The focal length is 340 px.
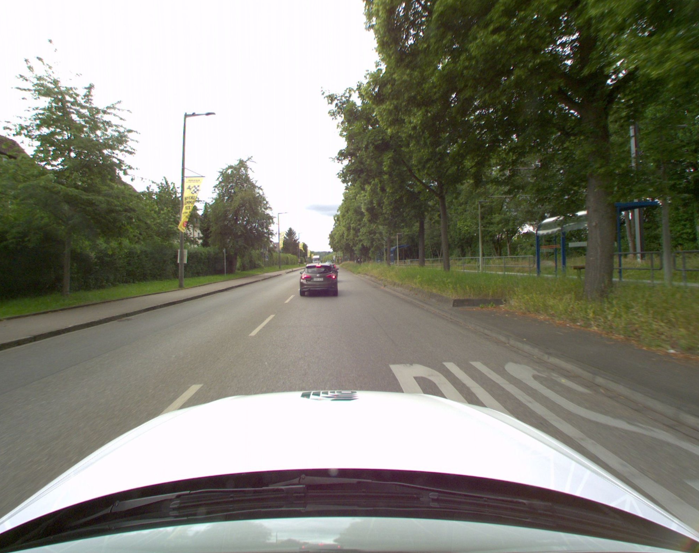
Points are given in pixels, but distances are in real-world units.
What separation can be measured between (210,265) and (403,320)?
30123 millimetres

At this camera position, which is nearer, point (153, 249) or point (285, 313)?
point (285, 313)

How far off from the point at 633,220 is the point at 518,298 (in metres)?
22.6

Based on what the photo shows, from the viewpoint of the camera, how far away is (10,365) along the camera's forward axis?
541 centimetres

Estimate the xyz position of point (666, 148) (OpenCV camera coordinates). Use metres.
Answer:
(6.50, -2.61, 7.44)

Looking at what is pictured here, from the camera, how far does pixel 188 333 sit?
7919 mm

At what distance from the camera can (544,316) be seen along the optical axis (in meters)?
8.51

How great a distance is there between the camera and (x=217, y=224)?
37437 mm

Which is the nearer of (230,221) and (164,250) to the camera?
(164,250)

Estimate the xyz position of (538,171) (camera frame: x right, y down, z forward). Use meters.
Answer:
(5.45, -3.03, 10.24)

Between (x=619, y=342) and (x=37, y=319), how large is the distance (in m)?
13.8

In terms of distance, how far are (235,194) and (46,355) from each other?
33853 mm

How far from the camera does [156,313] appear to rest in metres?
11.5

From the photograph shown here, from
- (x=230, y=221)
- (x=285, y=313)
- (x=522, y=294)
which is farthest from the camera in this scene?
(x=230, y=221)

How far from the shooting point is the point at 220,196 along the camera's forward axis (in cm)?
3746

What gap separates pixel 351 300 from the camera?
1391 centimetres

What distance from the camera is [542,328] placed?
7302 mm

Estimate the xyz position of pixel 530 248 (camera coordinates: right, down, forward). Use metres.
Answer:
(18.58, -2.93, 36.80)

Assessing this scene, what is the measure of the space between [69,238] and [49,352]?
932 centimetres

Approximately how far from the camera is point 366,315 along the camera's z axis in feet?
32.4

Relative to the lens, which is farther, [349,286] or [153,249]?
[153,249]

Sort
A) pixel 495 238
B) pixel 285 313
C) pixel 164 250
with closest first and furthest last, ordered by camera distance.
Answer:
pixel 285 313 → pixel 164 250 → pixel 495 238

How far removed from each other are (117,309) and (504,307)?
1269cm
